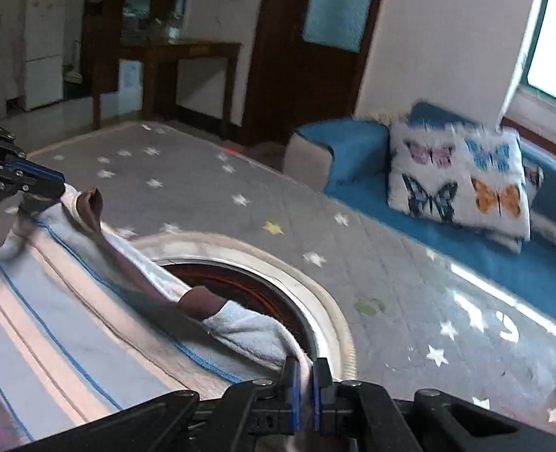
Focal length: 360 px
Tell me if the spot at (541, 293) is farther away than the spot at (112, 82). True or false? Answer: false
Which is the more distant of the spot at (239, 32) and the spot at (406, 199)? Answer: Depth comparison of the spot at (239, 32) and the spot at (406, 199): the farther is the spot at (239, 32).
Give me the depth of the spot at (279, 421). Answer: From the lens, the spot at (279, 421) is about 0.09 m away.
Depth-wise, the spot at (449, 185) or the spot at (165, 70): which comes first? Answer: Of the spot at (449, 185) and the spot at (165, 70), the camera is closer to the spot at (449, 185).
